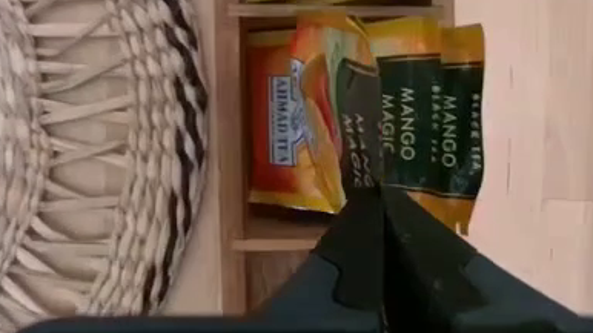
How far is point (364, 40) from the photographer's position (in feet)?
0.493

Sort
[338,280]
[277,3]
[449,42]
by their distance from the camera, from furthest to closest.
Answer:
[277,3]
[449,42]
[338,280]

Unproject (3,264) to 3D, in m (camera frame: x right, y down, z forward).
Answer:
(-0.119, 0.040, 0.209)

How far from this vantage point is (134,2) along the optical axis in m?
0.198

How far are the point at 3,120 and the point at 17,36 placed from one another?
1.34 inches

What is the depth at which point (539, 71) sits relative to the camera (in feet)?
0.696

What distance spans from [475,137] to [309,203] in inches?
2.36

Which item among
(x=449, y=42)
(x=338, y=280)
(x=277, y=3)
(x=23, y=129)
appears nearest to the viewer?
(x=338, y=280)

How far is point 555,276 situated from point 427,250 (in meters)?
0.182

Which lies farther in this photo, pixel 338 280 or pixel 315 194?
pixel 315 194

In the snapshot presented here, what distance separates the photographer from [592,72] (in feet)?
0.699

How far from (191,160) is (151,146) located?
17mm

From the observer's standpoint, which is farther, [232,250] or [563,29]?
[563,29]

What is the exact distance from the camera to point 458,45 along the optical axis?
0.146 metres

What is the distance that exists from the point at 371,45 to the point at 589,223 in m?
0.145

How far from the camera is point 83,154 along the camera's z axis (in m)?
0.205

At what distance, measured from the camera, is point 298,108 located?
16.7 centimetres

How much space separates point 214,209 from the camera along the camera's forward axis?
210mm

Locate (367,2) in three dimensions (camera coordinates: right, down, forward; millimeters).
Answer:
(23, -52, 153)

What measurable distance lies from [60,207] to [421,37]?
15.6 cm

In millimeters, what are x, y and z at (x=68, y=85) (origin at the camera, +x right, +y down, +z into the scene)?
(-92, -33, 201)

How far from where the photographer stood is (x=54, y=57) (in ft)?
0.655
